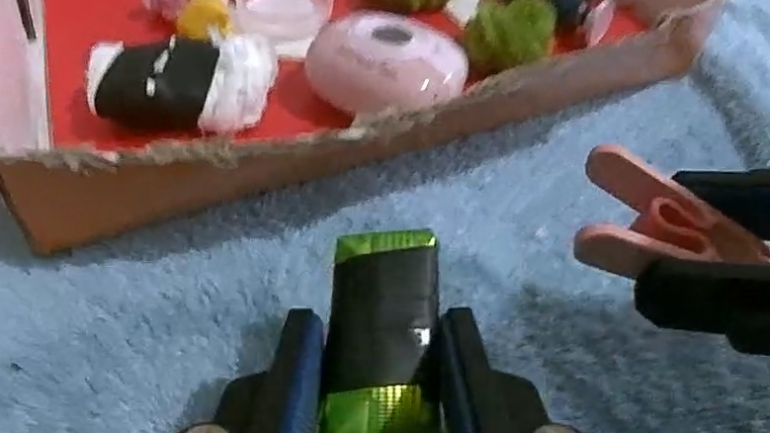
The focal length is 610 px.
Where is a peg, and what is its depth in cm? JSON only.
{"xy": [636, 180], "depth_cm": 13.7}
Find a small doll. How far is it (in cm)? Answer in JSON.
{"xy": [563, 0], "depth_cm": 23.6}
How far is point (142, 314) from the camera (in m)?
0.153
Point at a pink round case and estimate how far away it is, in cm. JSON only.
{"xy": [384, 61], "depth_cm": 18.5}
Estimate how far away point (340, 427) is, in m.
0.101
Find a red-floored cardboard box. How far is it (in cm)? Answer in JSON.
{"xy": [280, 170], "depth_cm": 17.1}
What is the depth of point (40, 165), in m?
0.132
